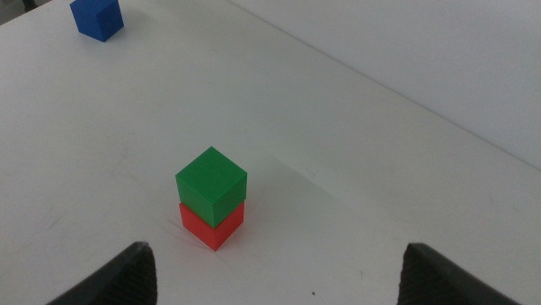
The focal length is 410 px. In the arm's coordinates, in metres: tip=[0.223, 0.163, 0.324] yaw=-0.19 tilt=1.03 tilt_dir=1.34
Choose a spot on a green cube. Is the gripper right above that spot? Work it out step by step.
Green cube: pixel (211, 179)
Spot straight below the gripper: below the picture
Gap right in the picture ≈ -0.038 m
Gap up in the picture ≈ 0.177 m
Picture right, in the arm's axes = (cos(yaw), sin(yaw)) = (cos(-0.19), sin(-0.19)) = (0.982, -0.189)
Picture up, in the arm's axes = (-sin(yaw), cos(yaw)) = (0.189, 0.982)
Move = gap right * picture right + gap up * picture up = -0.038 * (0.982, -0.189) + 0.177 * (0.189, 0.982) = (-0.004, 0.181) m
Goal = tip + move = (0.223, 0.163) + (-0.004, 0.181) = (0.219, 0.344) m
Distance to move = sqrt((-0.004)^2 + 0.181^2) = 0.181 m
Lined up (within 0.02 m)? 0.181 >= 0.02, so no
